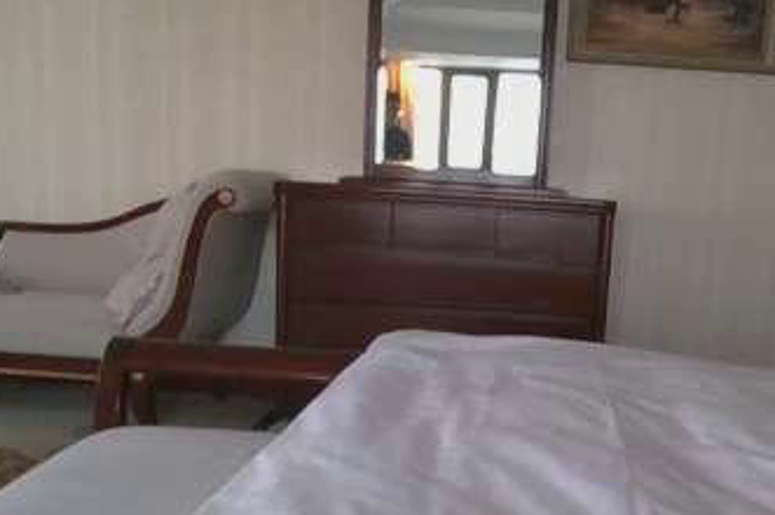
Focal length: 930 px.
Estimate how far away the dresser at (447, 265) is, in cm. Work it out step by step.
True size ≈ 113.2 cm
Endpoints: (279, 265), (609, 265)
Size in the image = 609 - 279 = 330 px
Distance = focal length × true size / size in the image = 930 × 113.2 / 330 = 319.0 cm
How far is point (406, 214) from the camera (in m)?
3.139
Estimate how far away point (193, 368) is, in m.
1.704
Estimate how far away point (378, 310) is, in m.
3.203
